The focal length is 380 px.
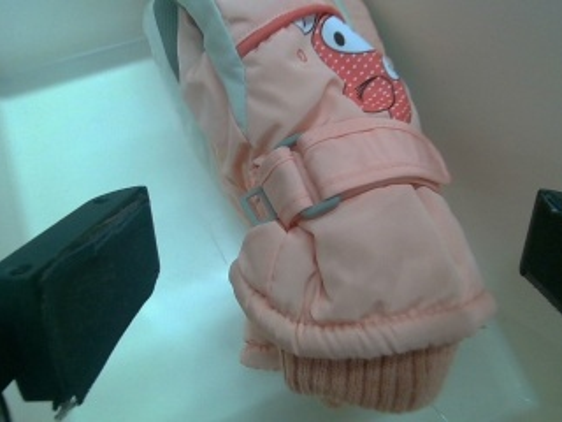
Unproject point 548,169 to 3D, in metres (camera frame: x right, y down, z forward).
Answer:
(0.098, -0.015, 0.131)

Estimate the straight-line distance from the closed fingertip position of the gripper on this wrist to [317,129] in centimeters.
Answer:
2.9

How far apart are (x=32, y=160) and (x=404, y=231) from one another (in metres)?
0.20

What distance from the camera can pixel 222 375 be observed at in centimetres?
18.2

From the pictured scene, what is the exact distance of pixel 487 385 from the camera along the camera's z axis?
18.1 cm

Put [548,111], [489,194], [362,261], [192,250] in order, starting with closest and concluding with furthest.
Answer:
[362,261], [548,111], [489,194], [192,250]

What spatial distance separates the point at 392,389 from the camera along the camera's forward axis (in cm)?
10.9

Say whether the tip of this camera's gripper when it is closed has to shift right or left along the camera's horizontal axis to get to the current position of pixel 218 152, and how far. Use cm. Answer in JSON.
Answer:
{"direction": "left", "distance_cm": 4.2}

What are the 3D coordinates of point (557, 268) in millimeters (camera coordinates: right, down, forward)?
(59, 12, 76)

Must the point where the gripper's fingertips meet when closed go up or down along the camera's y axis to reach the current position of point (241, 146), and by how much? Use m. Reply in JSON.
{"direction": "up", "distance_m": 0.023}

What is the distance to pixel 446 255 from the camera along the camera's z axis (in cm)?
11.0

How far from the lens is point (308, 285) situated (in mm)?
110

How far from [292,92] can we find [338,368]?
0.276ft

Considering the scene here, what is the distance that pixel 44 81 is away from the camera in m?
0.23

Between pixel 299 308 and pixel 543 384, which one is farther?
pixel 543 384

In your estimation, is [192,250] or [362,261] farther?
[192,250]

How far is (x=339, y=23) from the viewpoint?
13.5 cm

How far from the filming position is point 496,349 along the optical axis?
18.7 centimetres

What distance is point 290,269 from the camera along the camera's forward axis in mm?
111

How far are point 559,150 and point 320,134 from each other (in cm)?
8.7

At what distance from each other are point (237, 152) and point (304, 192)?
3.0cm

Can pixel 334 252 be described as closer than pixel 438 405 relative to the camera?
Yes

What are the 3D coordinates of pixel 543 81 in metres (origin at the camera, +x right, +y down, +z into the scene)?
(0.091, -0.045, 0.124)

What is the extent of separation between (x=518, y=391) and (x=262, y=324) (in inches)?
6.08

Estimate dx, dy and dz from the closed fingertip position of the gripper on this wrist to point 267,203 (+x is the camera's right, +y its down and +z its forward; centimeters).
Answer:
(-2.4, -0.5, 1.2)

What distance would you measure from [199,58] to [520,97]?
0.386 ft

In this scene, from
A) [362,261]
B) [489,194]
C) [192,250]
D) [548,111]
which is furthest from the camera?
[192,250]
